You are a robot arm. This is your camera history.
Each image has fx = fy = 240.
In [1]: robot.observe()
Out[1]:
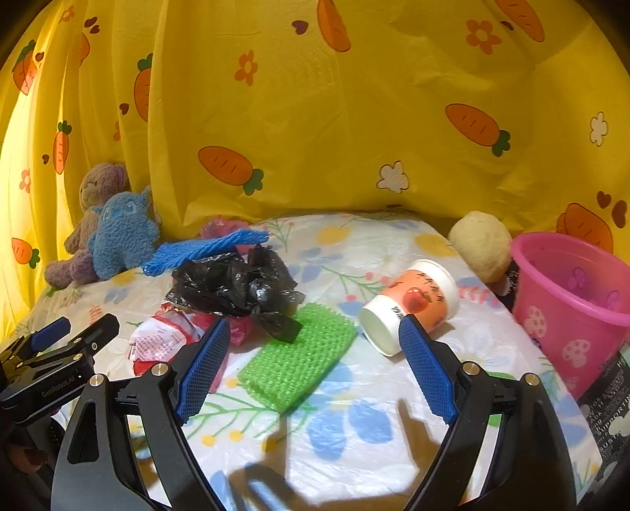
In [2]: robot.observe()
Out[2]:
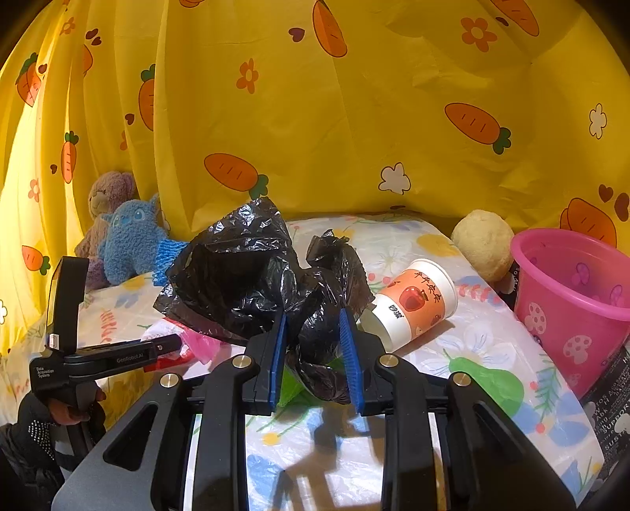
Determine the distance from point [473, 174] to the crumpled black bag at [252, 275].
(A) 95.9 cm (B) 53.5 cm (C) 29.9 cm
B
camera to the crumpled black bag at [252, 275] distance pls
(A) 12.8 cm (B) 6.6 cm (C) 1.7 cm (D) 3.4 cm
A
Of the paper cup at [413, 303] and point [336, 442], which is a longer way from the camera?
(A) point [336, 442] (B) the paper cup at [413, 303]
B
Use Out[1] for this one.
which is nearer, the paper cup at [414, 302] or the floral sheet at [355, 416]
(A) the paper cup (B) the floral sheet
B
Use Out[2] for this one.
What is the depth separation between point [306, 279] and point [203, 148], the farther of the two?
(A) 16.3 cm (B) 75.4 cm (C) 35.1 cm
C
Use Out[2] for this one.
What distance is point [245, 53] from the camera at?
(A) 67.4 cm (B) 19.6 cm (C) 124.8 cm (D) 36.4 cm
D
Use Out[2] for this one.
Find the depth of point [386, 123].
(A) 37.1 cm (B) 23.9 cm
A
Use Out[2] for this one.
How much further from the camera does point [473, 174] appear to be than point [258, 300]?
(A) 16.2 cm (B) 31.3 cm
B
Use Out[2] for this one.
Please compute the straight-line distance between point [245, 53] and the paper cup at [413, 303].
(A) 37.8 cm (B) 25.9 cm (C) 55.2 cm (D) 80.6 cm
C
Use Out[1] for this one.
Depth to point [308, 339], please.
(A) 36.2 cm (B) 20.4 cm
B
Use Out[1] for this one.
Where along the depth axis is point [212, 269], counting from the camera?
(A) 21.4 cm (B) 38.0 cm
A
